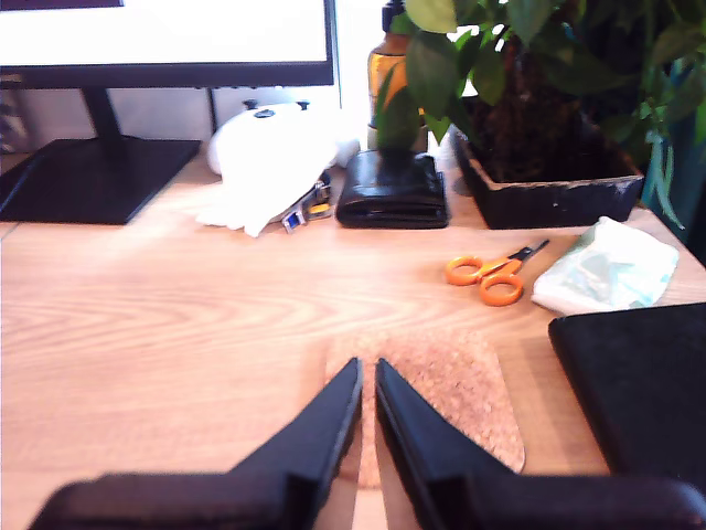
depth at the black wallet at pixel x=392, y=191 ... 42 cm
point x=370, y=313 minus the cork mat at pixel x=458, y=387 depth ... 6 cm
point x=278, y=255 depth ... 40 cm
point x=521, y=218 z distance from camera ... 41 cm
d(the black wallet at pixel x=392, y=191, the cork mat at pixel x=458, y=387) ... 20 cm
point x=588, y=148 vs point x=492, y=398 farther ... Point x=588, y=148
